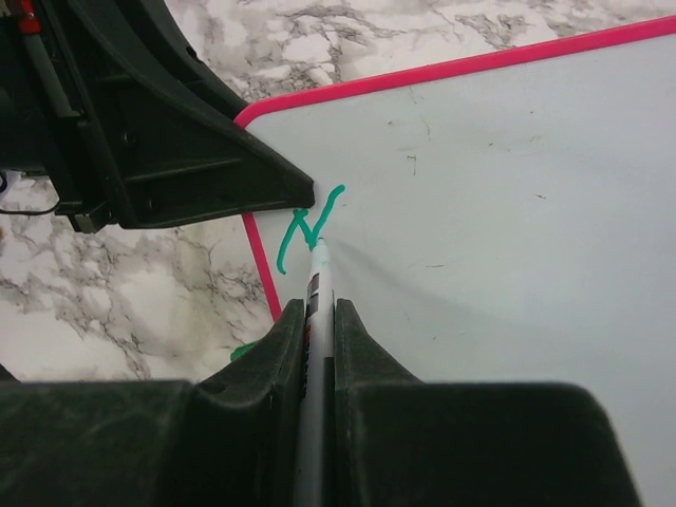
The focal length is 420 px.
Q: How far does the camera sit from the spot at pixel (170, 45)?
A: 18 centimetres or so.
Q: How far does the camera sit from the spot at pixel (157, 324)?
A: 40 centimetres or so.
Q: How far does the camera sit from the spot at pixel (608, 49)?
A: 15 centimetres or so.
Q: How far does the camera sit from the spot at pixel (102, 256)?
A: 44 centimetres or so.
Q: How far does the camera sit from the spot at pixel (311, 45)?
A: 45 centimetres or so.
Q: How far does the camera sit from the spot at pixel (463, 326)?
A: 21 centimetres or so.
